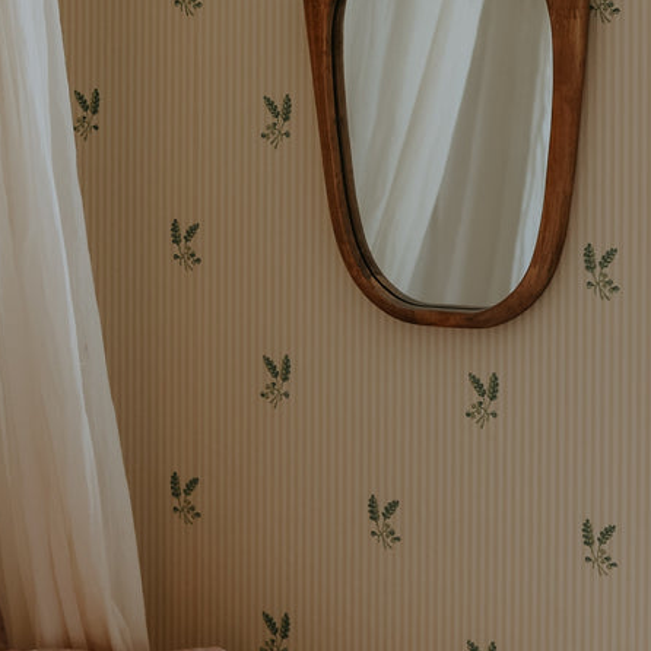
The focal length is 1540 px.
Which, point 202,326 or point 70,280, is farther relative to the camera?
point 202,326

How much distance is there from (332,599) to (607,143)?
0.64 metres

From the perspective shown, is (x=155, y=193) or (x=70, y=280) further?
(x=155, y=193)

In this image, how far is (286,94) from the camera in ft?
6.31

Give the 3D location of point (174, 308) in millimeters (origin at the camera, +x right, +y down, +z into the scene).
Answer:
(-198, -22, 2029)

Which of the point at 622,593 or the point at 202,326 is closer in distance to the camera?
the point at 622,593

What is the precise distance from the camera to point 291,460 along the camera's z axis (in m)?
1.93

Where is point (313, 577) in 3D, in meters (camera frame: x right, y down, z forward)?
(-0.02, 0.32, 1.92)

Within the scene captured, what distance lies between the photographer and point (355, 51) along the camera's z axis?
1.84 metres

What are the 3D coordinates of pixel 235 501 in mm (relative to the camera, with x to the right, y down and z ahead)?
(-116, 227, 1984)

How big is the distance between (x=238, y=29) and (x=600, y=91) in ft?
1.61

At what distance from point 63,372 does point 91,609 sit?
29 cm

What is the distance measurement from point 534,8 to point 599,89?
0.11m

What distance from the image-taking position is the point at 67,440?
1.68m

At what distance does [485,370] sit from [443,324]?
7 cm

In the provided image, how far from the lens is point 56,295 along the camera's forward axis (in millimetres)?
1645

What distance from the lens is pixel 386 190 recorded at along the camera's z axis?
1.83 meters

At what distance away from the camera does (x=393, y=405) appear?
6.07ft

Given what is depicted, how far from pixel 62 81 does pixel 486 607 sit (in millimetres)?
761

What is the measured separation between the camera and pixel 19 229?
1621 mm

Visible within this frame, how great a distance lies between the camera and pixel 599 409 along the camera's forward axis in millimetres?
1707
